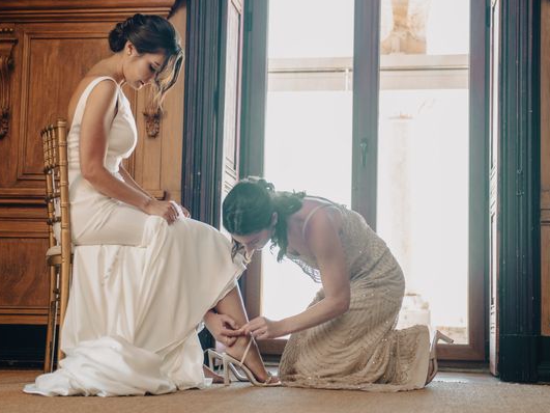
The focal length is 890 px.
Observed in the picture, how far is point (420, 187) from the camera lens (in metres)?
7.92

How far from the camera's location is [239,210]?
9.66ft

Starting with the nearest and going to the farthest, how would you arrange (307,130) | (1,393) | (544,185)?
(1,393) → (544,185) → (307,130)

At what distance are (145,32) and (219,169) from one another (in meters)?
1.28

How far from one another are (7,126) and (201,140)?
1038 millimetres

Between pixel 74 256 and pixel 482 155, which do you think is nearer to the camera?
pixel 74 256

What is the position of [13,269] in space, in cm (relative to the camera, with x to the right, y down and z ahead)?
(-133, 32, 452)

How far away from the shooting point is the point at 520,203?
4.17 metres

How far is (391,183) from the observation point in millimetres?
8657

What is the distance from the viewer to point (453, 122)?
26.8 ft

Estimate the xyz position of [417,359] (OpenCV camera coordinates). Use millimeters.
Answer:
(517, 552, 3224)

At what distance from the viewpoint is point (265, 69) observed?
491 centimetres

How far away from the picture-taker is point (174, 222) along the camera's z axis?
3.13 m

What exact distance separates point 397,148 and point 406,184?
528mm

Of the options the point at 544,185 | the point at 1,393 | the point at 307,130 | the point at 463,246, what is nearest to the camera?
the point at 1,393

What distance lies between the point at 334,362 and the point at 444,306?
504cm

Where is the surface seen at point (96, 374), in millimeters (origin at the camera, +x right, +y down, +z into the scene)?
(-553, 519, 2761)

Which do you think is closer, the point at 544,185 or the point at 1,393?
the point at 1,393

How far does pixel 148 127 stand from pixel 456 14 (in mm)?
2705

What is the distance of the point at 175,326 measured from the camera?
3.05 meters

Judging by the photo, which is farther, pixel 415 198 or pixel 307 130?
pixel 415 198

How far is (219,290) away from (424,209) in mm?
4756

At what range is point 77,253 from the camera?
3121mm
